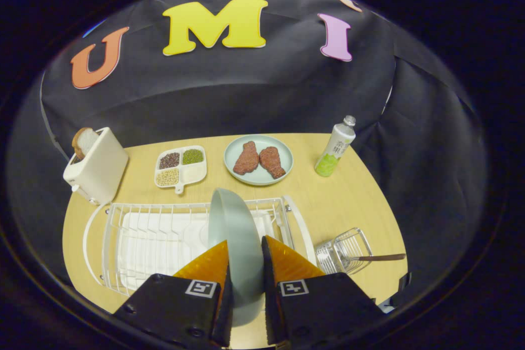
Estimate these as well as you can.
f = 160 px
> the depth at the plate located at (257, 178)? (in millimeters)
The depth is 445 mm.
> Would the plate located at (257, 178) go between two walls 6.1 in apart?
no
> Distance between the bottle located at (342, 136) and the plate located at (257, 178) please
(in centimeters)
About 25.7 cm.
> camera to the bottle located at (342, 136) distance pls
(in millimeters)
I'd say 329 mm.
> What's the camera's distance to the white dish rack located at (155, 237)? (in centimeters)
It's roughly 29.1 cm from the lens.
